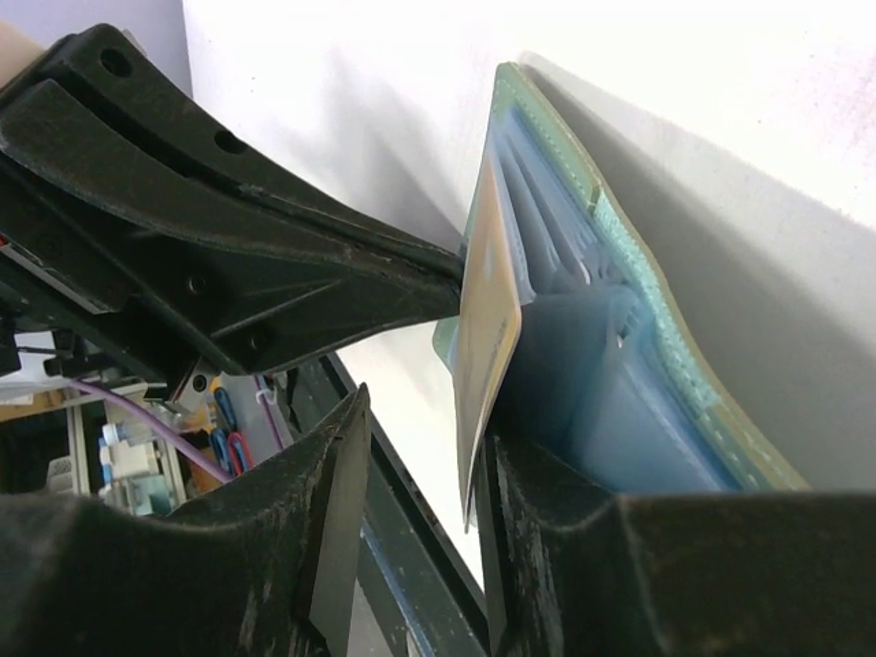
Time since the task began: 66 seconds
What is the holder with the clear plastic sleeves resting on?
The holder is resting on a white surface.
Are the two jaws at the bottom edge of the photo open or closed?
The jaws are open, with a gap between their tips.
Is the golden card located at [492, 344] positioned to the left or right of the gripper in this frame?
Right.
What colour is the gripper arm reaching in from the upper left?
The gripper arm is black.
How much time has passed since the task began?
66 seconds
